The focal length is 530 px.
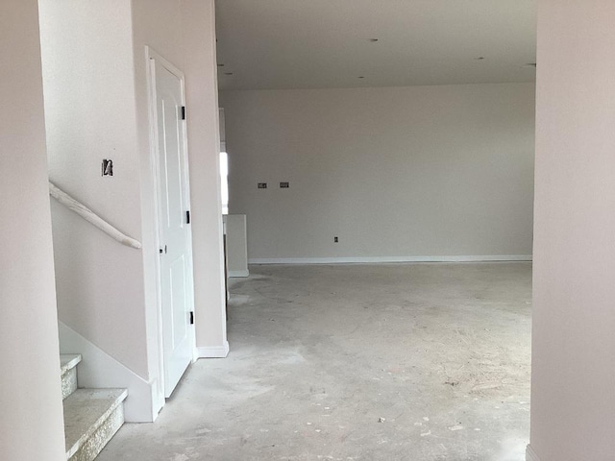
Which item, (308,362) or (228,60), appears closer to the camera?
(308,362)

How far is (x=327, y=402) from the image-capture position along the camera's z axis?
3.19m

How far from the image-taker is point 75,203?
2691mm

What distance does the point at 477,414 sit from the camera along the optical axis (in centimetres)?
299

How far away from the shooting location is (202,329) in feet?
13.2

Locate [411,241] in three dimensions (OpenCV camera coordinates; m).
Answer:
(1.68, 0.18, 8.60)

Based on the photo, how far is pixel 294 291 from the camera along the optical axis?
6.46m

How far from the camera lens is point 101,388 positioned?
2.90 m

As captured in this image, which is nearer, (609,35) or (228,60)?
(609,35)

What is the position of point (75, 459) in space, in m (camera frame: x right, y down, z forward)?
(-1.01, 1.00, 2.32)

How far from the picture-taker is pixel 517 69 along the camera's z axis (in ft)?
23.9

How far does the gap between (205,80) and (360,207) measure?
503 cm

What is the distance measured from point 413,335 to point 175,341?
209cm

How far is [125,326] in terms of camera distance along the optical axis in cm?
286

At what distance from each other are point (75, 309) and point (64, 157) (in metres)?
0.81

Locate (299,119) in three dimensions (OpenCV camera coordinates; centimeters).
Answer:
(-13, -177, 850)

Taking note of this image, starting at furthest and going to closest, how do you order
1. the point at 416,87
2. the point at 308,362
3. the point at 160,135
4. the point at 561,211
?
the point at 416,87
the point at 308,362
the point at 160,135
the point at 561,211

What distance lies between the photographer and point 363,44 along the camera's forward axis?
574cm

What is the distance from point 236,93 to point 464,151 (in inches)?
147

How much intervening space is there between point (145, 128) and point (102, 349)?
47.9 inches

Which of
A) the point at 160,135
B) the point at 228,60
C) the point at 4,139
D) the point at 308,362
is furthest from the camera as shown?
the point at 228,60

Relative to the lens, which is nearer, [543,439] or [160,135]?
[543,439]

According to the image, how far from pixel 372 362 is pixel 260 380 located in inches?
33.7
